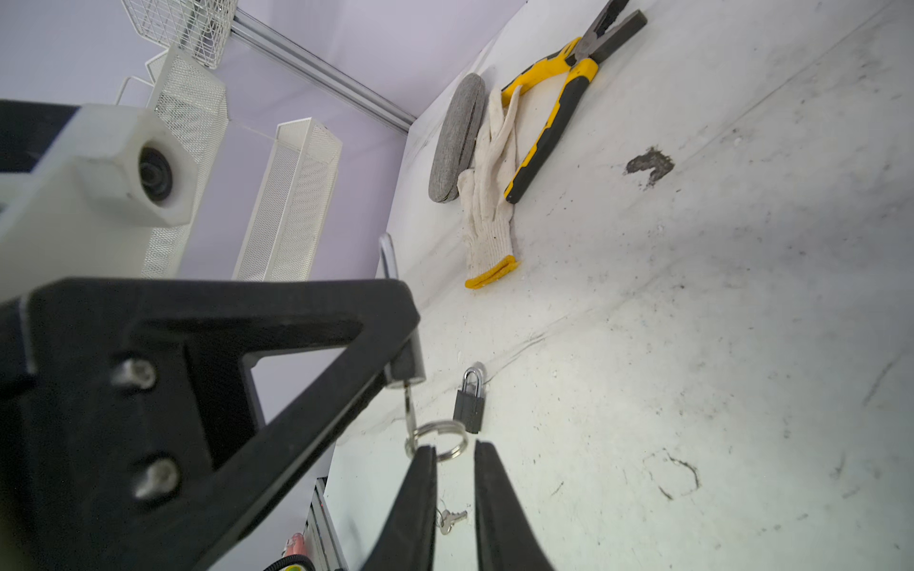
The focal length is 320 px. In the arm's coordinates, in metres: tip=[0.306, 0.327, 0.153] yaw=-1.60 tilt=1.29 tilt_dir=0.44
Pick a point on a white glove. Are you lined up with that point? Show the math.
White glove: pixel (483, 181)
Spot straight below the gripper: (448, 459)
Gap right in the picture ~ -0.088 m (as if seen from straight overhead; perspective puts the point's pixel right of the landing spot)
Gap up in the picture ~ 0.250 m
Picture right, in the arm's axes = (cos(yaw), sin(yaw)) = (cos(-1.60), sin(-1.60)) = (-0.029, -1.000)
Picture up, in the arm's axes = (-sin(yaw), cos(yaw)) = (1.000, -0.029)
Move = gap right * picture right + gap up * picture up = -0.088 * (-0.029, -1.000) + 0.250 * (1.000, -0.029) = (0.253, 0.081) m
Target = tip + move = (0.306, 0.327) + (0.253, 0.081) = (0.559, 0.408) m
Length of the move = sqrt(0.253**2 + 0.081**2) = 0.266 m
Lined up (within 0.02 m)? 0.266 >= 0.02, so no
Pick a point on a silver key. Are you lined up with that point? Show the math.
Silver key: pixel (449, 518)
Spot straight below the gripper: (448, 459)
Gap right in the picture ~ -0.201 m
Gap up in the picture ~ -0.026 m
Picture right, in the arm's axes = (cos(yaw), sin(yaw)) = (cos(-1.60), sin(-1.60)) = (-0.029, -1.000)
Picture up, in the arm's axes = (-sin(yaw), cos(yaw)) = (1.000, -0.029)
Move = gap right * picture right + gap up * picture up = -0.201 * (-0.029, -1.000) + (-0.026) * (1.000, -0.029) = (-0.020, 0.202) m
Target = tip + move = (0.306, 0.327) + (-0.020, 0.202) = (0.286, 0.529) m
Length of the move = sqrt((-0.020)**2 + 0.202**2) = 0.203 m
Lined up (within 0.02 m)? 0.203 >= 0.02, so no
